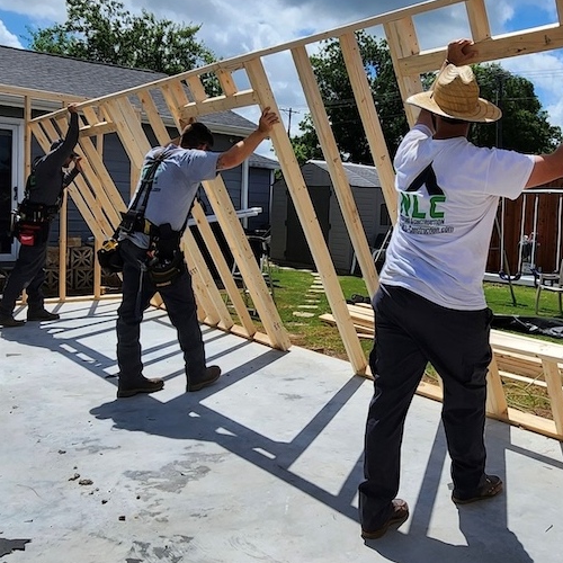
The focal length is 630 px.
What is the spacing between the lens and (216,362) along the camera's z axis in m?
4.73

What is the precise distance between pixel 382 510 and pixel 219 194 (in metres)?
2.95

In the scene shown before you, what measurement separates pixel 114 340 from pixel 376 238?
8379 mm

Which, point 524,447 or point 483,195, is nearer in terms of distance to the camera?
point 483,195

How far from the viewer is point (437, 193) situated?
85.3 inches

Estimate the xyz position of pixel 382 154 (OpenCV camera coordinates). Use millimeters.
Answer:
(547, -688, 3353)

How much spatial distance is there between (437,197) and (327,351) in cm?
319

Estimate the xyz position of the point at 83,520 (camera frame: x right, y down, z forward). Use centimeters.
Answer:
(-75, 90, 244)

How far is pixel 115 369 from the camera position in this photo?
178 inches

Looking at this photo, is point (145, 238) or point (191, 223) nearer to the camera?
point (145, 238)

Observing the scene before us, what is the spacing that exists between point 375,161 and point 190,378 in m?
1.82

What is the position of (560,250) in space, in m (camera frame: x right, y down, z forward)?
(5.16, -0.57, 11.42)

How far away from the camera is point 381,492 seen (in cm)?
231

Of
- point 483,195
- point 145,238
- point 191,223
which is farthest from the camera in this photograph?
point 191,223

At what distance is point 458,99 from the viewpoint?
2.15 meters

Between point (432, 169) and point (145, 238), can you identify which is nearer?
point (432, 169)

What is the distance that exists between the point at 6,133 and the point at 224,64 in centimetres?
604

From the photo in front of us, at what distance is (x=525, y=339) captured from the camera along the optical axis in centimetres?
379

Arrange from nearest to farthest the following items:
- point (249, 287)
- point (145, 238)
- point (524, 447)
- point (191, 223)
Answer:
point (524, 447), point (145, 238), point (249, 287), point (191, 223)

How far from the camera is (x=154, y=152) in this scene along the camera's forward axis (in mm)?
3863

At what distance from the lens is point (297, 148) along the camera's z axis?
26671 mm

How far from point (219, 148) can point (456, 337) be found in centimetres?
943

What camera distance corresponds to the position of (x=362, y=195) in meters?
12.7
